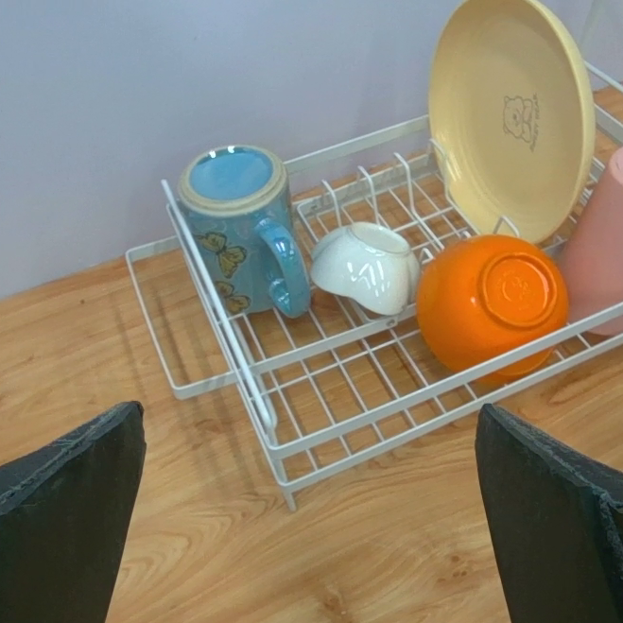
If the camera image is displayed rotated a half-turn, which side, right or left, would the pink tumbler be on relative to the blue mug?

left

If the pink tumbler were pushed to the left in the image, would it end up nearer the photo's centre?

yes

